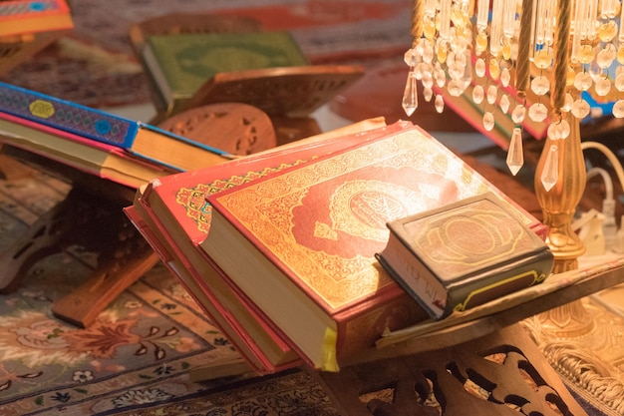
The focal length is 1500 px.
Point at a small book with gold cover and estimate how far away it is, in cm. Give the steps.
Location: (464, 254)
Endpoints: (378, 258), (551, 252)
Size in pixels = √((551 − 378)² + (258 − 252)²) = 173 px
Physical size ≈ 14.9 cm
Distance = focal length × physical size ÷ size in pixels = 1500 × 14.9 ÷ 173 = 129.2 cm
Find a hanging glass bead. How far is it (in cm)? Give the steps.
Location: (515, 152)
Endpoints: (514, 175), (516, 127)
Size in pixels = √((516 − 514)² + (175 − 127)²) = 48 px
Physical size ≈ 4.4 cm
Distance = focal length × physical size ÷ size in pixels = 1500 × 4.4 ÷ 48 = 137.5 cm
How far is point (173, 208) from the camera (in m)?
1.391
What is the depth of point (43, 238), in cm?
175.4
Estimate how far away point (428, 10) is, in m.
1.453
